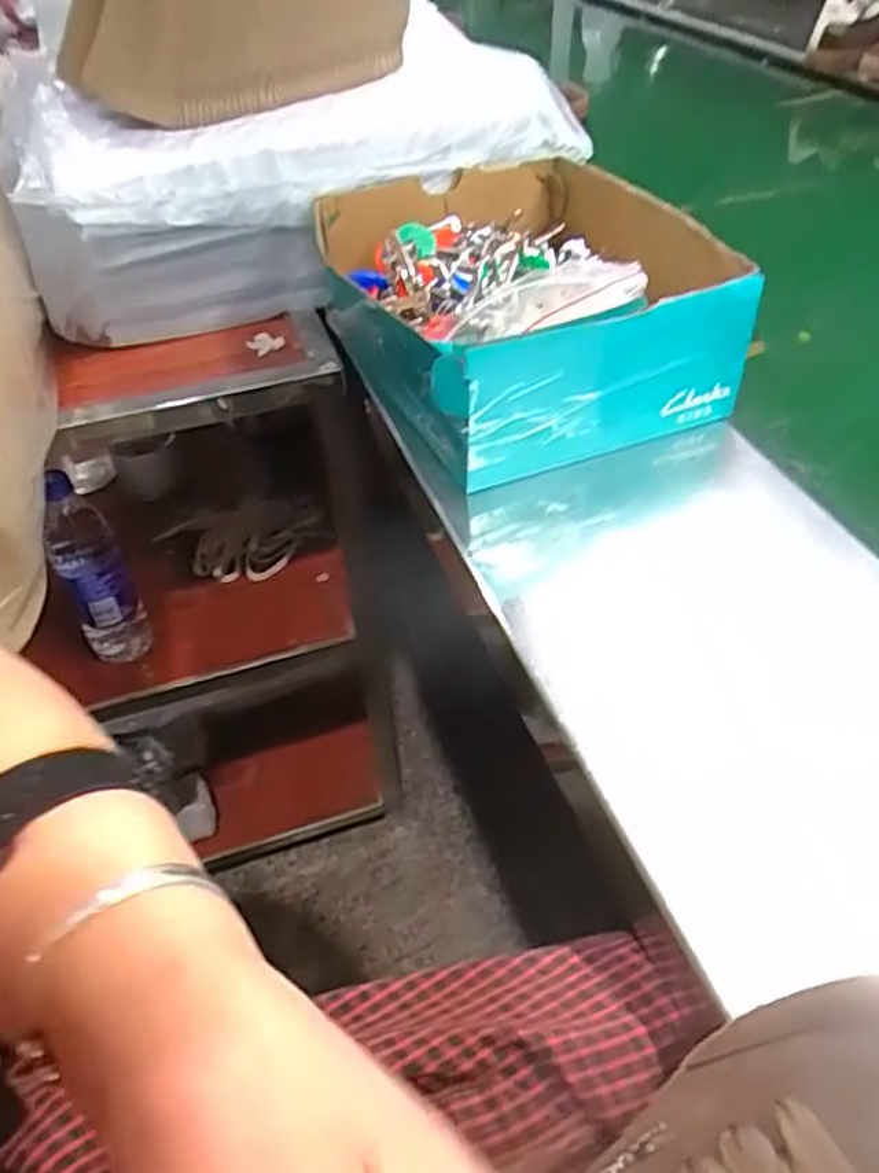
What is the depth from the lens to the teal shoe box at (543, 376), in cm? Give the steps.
Edge pixels: (327, 319), (757, 319)
Actual span across the line of sight ≈ 34.1 cm
Span in pixels = 757 − 327 = 430 px
Focal length ≈ 820 px
Distance = focal length × actual span ÷ span in pixels = 820 × 34.1 ÷ 430 = 65.0 cm
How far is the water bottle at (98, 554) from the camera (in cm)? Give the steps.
Edge pixels: (47, 472), (132, 662)
Actual span across the line of sight ≈ 21.3 cm
Span in pixels = √((132 − 47)² + (662 − 472)²) = 208 px
Distance = focal length × actual span ÷ span in pixels = 820 × 21.3 ÷ 208 = 84.0 cm
